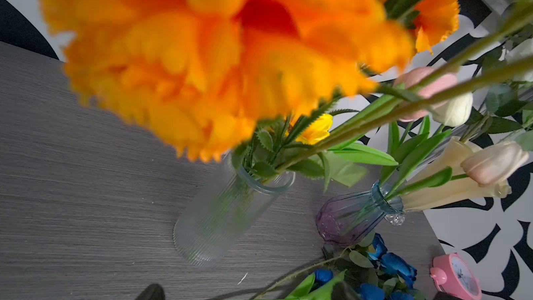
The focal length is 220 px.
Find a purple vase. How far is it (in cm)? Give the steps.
Location: (351, 214)
Opposite edges: (321, 236), (389, 190)
Apparent span = √((389 − 321)² + (236 − 190)²) = 82 px
Real span ≈ 14.8 cm
Depth = focal length × real span ÷ apparent span = 220 × 14.8 ÷ 82 = 39.7 cm
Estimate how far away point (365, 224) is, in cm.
39.5
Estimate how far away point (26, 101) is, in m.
0.33
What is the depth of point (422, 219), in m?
0.69
